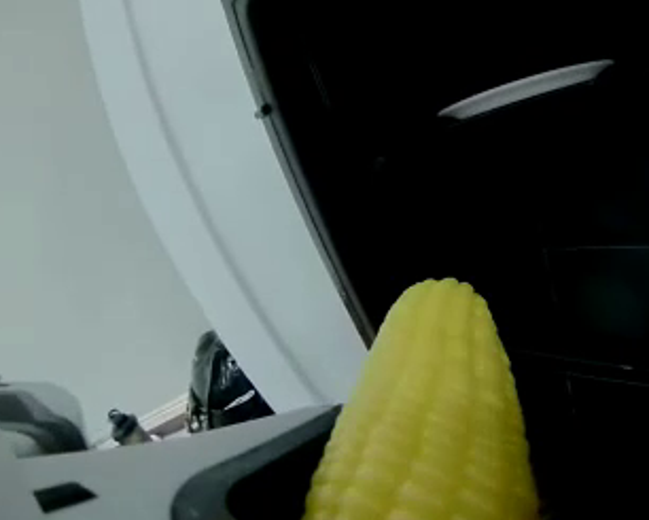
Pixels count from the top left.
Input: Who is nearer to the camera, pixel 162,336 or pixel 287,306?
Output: I'd say pixel 287,306.
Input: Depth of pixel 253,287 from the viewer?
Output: I'd estimate 70.5cm.
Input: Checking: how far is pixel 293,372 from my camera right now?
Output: I'd estimate 75.3cm.
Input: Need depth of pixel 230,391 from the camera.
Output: 79.3cm from the camera.
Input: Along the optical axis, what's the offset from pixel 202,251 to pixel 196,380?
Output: It's 14.2cm deeper.
